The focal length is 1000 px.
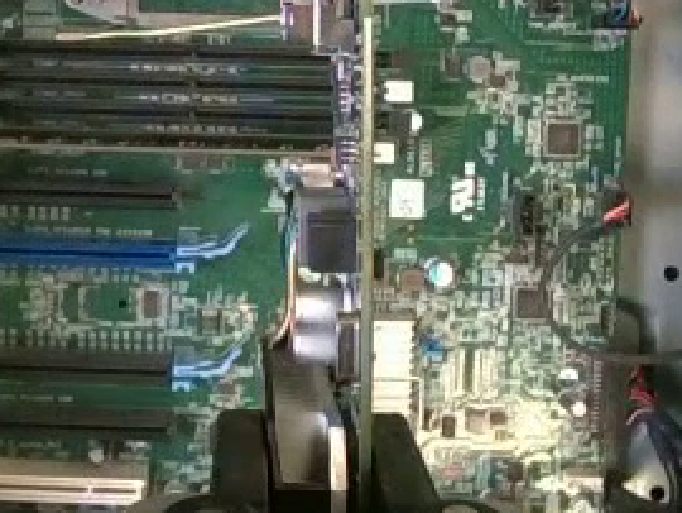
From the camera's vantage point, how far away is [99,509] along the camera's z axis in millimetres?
357

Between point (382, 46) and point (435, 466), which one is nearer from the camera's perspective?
point (382, 46)

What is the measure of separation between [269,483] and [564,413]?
0.25 meters

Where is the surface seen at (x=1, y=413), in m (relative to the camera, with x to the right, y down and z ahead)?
(-0.119, 0.055, 0.345)

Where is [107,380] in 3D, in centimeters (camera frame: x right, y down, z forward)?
(-8.2, 4.3, 34.7)

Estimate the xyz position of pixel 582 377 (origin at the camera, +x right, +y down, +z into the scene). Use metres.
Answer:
(0.083, 0.041, 0.365)

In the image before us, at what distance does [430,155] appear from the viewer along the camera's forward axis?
0.35 meters

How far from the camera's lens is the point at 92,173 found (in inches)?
13.25

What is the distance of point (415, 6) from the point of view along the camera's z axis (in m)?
0.34

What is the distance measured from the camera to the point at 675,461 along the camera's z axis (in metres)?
0.36

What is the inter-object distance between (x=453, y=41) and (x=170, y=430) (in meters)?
0.17

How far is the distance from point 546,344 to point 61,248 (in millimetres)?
171

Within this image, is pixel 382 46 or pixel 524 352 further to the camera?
pixel 524 352

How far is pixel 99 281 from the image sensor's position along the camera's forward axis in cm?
34.5

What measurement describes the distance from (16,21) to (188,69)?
0.06m

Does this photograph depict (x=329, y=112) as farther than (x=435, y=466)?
No

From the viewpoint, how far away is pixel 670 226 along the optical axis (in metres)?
0.37

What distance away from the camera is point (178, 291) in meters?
0.35

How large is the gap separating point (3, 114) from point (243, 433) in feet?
0.73

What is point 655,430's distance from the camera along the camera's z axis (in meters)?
0.37

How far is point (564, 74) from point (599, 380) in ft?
0.35
